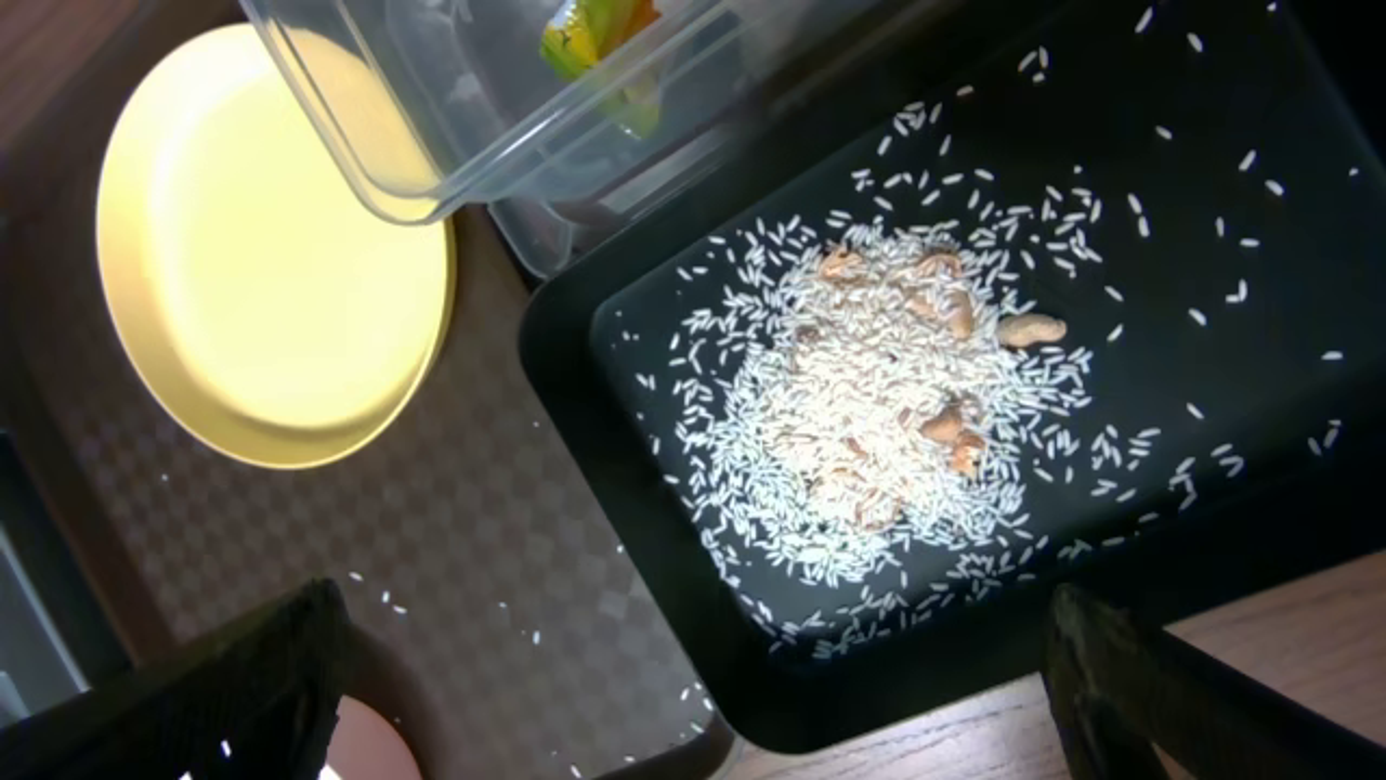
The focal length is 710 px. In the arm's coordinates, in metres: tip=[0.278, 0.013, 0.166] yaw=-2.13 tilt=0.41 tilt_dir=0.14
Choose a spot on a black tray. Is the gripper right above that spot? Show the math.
Black tray: pixel (1278, 521)
Where the gripper would land: (814, 428)
Error right in the image ≈ 0.144 m
Error up in the image ≈ -0.021 m
Image right, in the arm's axes = (cos(yaw), sin(yaw)) = (cos(-2.13), sin(-2.13)) = (-0.531, -0.848)
Image up, in the arm's axes = (-sin(yaw), cos(yaw)) = (0.848, -0.531)
Move = error right × image right + error up × image up = 0.144 × (-0.531, -0.848) + (-0.021) × (0.848, -0.531) = (-0.094, -0.111) m
Target = tip + move = (0.278, 0.013) + (-0.094, -0.111) = (0.184, -0.098) m
Length of the move = √((-0.094)² + (-0.111)²) = 0.145 m
Lined up (within 0.02 m)? 0.145 ≥ 0.02, so no
